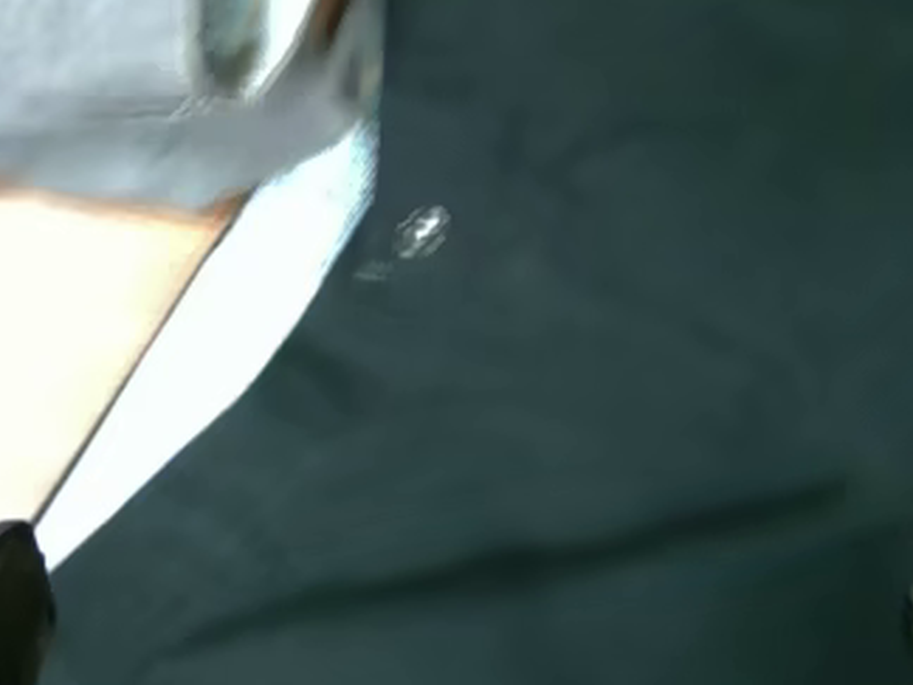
Tell me the sideways offset of the dark cloth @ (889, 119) relative to the end effector.
right by 6.4 inches
How far should I advance the hand so its fingertips are level with the dark cloth?
11.2 inches
